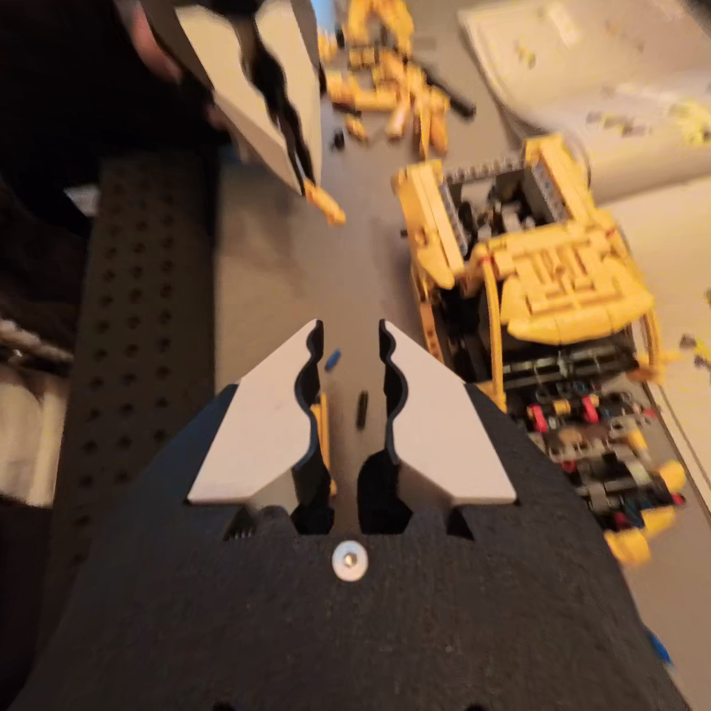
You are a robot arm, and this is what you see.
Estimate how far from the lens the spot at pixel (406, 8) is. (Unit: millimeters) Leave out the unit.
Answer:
320
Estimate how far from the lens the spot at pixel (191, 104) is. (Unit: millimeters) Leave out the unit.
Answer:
280
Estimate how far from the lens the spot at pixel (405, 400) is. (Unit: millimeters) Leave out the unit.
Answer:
88
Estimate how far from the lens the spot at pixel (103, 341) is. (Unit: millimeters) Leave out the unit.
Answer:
214
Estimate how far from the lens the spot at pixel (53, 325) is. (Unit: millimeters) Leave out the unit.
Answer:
218
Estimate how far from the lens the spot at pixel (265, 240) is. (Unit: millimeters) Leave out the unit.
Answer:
251
